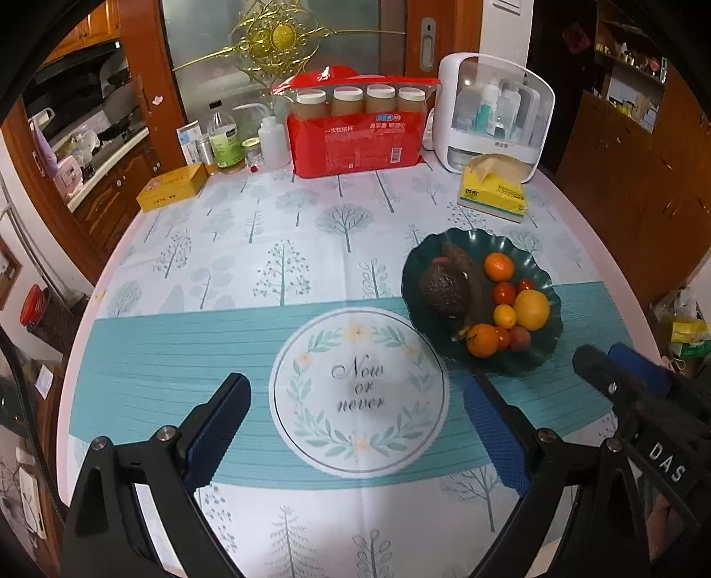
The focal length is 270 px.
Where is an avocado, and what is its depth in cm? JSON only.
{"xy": [443, 283], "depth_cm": 30.2}
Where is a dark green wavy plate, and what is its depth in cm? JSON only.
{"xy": [477, 241], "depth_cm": 39.2}
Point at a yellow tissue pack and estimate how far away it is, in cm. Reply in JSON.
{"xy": [492, 189], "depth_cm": 42.7}
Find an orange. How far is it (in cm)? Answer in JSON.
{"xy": [497, 263], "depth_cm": 34.2}
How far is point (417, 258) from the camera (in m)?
0.37
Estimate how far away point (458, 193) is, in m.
0.48
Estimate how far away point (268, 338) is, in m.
0.33
